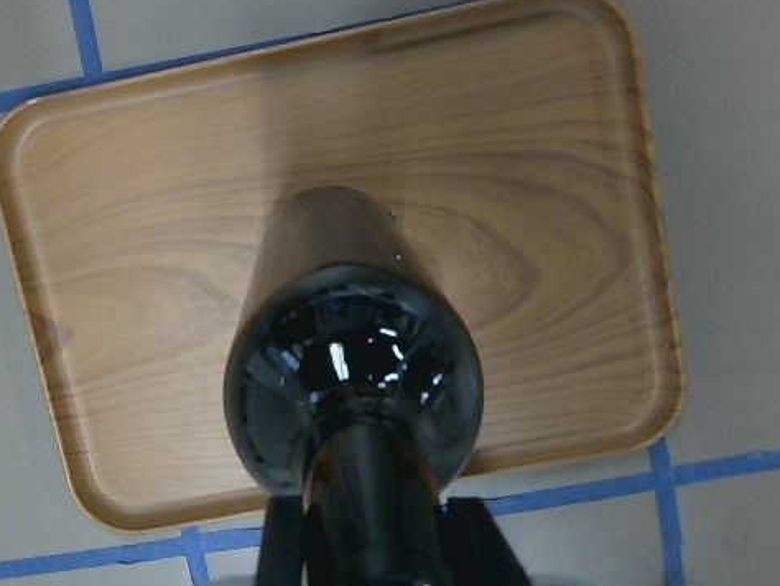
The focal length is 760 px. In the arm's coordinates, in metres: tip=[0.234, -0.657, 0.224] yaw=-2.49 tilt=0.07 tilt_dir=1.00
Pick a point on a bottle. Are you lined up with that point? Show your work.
Bottle: pixel (356, 386)
Going straight down, the gripper lands at: (372, 327)
Error right in the picture ~ -0.004 m
Error up in the picture ~ 0.027 m (measured in the arm's xy plane; from this camera angle, the point appears below the landing spot)
Picture right, in the arm's axes = (cos(yaw), sin(yaw)) = (cos(-2.49), sin(-2.49)) = (-0.795, -0.606)
Picture up, in the arm's axes = (-sin(yaw), cos(yaw)) = (0.606, -0.795)
Move = error right * picture right + error up * picture up = -0.004 * (-0.795, -0.606) + 0.027 * (0.606, -0.795) = (0.020, -0.019) m
New position = tip + move = (0.234, -0.657) + (0.020, -0.019) = (0.254, -0.676) m
Distance to move = sqrt(0.020**2 + (-0.019)**2) = 0.028 m
Lined up (within 0.02 m)? 0.028 >= 0.02, so no
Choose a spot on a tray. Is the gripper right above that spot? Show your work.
Tray: pixel (150, 203)
Going straight down, the gripper lands at: (372, 327)
Error right in the picture ~ -0.108 m
Error up in the picture ~ 0.064 m
Picture right, in the arm's axes = (cos(yaw), sin(yaw)) = (cos(-2.49), sin(-2.49)) = (-0.795, -0.606)
Picture up, in the arm's axes = (-sin(yaw), cos(yaw)) = (0.606, -0.795)
Move = error right * picture right + error up * picture up = -0.108 * (-0.795, -0.606) + 0.064 * (0.606, -0.795) = (0.125, 0.015) m
New position = tip + move = (0.234, -0.657) + (0.125, 0.015) = (0.359, -0.642) m
Distance to move = sqrt(0.125**2 + 0.015**2) = 0.126 m
Lined up (within 0.02 m)? 0.126 >= 0.02, so no
